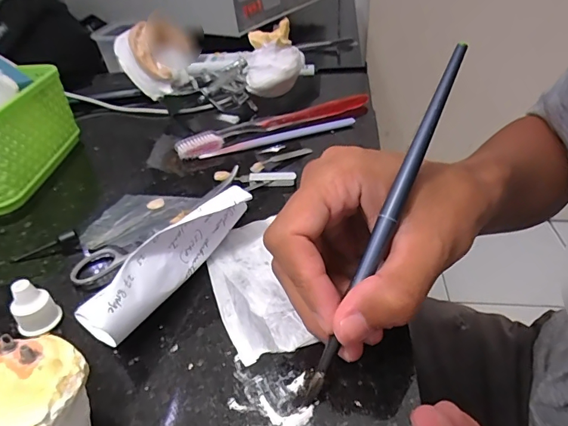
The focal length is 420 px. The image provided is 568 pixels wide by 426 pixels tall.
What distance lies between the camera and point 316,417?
0.169 m

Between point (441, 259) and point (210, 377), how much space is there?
11.1 centimetres

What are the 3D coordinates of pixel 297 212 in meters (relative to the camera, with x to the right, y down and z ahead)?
(0.006, 0.000, 0.174)

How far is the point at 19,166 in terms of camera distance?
0.299 meters

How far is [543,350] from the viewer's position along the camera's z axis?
1.315 feet

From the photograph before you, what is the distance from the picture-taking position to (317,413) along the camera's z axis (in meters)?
0.170

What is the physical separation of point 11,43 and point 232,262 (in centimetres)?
51.7

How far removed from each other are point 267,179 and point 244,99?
13.7cm

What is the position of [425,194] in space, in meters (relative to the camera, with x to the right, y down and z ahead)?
(0.063, -0.008, 0.188)

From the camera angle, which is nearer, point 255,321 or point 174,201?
point 255,321

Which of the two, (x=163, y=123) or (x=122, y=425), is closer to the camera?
(x=122, y=425)

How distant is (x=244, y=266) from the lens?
9.47 inches

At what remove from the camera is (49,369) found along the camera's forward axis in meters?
0.147

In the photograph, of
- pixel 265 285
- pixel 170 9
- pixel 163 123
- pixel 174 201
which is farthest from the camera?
pixel 170 9

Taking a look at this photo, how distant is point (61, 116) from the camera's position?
0.357 m

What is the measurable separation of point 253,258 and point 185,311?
50mm

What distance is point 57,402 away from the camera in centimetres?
14.3

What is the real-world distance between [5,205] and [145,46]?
0.188 meters

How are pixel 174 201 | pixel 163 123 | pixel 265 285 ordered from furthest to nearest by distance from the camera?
pixel 163 123 → pixel 174 201 → pixel 265 285

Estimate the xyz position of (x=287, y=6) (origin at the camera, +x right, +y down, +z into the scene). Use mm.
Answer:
(6, -347, 712)

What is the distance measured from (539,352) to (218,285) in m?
0.343

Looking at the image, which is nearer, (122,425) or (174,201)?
(122,425)

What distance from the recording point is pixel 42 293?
0.682ft
